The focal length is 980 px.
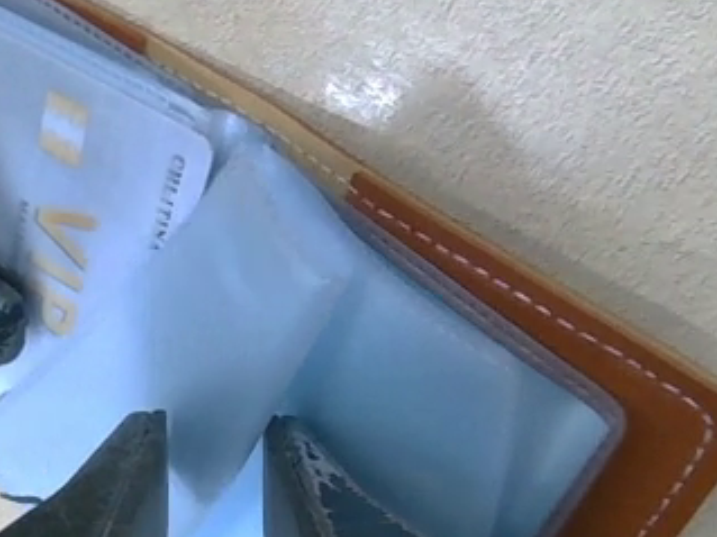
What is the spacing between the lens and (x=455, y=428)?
129mm

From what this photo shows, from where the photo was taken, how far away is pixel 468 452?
0.422ft

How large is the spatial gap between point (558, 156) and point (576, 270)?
0.051 ft

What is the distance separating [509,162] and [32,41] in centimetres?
7.6

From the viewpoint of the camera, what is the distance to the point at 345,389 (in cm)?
13.5

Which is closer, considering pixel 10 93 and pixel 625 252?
pixel 625 252

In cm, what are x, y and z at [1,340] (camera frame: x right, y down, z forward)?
(-6.2, 1.2, 16.3)

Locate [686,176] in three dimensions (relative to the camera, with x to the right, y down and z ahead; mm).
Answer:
(39, -11, 124)

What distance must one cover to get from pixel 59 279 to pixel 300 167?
5.1cm

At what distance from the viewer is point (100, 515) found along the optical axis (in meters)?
0.095

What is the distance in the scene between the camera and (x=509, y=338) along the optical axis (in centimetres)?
13.2

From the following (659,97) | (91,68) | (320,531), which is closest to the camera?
(320,531)

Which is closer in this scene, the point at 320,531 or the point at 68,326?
the point at 320,531

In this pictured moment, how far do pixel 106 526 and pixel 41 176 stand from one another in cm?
8.2

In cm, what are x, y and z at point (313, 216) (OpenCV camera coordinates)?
(-0.7, -0.7, 13.6)

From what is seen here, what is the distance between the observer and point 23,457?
0.175 m

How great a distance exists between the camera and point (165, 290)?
151 millimetres

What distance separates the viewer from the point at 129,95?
0.478 feet

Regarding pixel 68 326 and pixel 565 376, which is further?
pixel 68 326

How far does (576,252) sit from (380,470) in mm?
39

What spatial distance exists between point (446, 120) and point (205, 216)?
0.038m

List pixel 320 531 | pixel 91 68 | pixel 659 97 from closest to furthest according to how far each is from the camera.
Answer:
1. pixel 320 531
2. pixel 659 97
3. pixel 91 68

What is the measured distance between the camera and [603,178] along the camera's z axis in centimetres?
12.9
